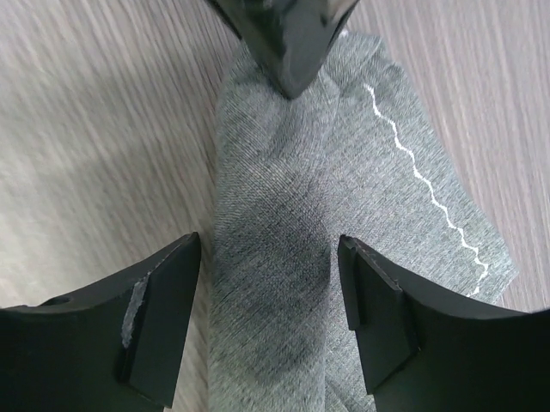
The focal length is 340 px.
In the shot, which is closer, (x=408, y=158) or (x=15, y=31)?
(x=15, y=31)

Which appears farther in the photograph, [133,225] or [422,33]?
[422,33]

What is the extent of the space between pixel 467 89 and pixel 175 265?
211mm

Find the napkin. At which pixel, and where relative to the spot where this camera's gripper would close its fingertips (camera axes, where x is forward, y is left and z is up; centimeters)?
(275, 257), offset (-1.1, -0.2, -0.3)

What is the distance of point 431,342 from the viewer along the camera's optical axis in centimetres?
6.5

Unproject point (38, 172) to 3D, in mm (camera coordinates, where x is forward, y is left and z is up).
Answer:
(130, 93, 13)

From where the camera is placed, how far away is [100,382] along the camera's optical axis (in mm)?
70

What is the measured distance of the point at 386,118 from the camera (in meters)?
0.19

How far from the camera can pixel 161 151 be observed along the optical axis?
0.15m

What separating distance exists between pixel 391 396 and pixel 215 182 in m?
0.11

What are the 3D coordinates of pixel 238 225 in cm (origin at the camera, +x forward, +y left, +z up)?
(13.8, 1.5, -0.8)

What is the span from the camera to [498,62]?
225 mm

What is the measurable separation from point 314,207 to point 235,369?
7.5cm

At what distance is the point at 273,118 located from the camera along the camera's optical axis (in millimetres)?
144

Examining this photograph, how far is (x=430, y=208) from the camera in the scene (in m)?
0.21

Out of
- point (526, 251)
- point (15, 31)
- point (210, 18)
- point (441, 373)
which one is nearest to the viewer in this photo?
point (441, 373)

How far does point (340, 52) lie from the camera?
0.574 ft
